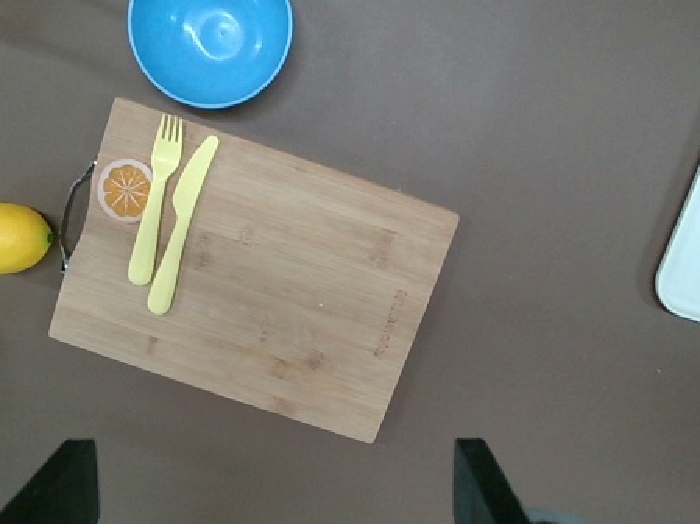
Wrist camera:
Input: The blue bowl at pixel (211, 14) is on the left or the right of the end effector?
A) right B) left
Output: B)
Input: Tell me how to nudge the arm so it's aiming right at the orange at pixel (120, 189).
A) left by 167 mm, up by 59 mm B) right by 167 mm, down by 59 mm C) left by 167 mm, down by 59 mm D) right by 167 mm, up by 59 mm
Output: A)
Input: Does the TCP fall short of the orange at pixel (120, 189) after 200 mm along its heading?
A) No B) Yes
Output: B)
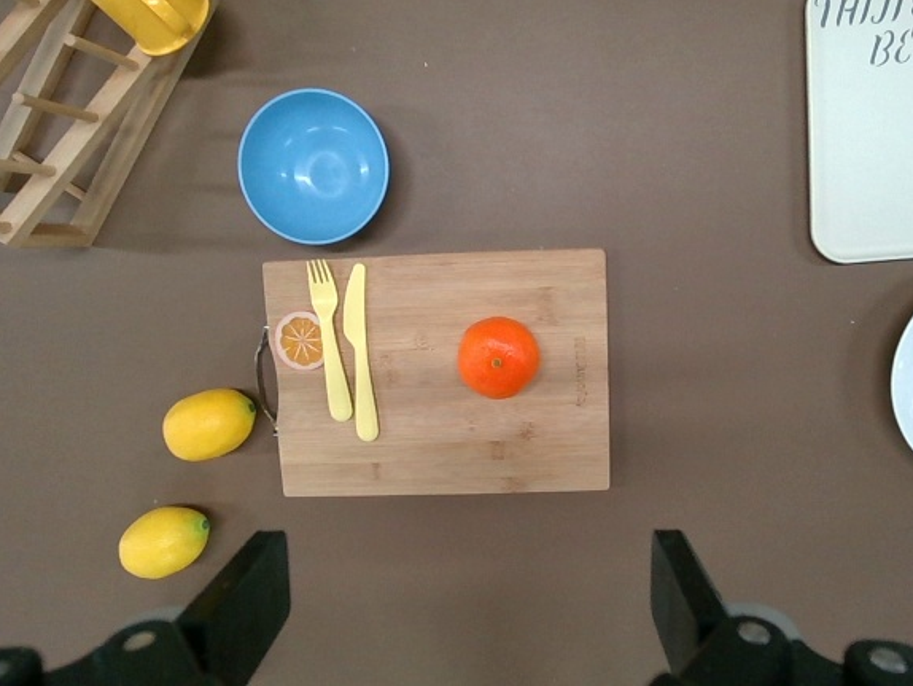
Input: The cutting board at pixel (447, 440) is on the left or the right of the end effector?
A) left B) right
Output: A)
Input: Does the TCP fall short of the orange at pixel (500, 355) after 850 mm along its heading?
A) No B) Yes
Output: A)
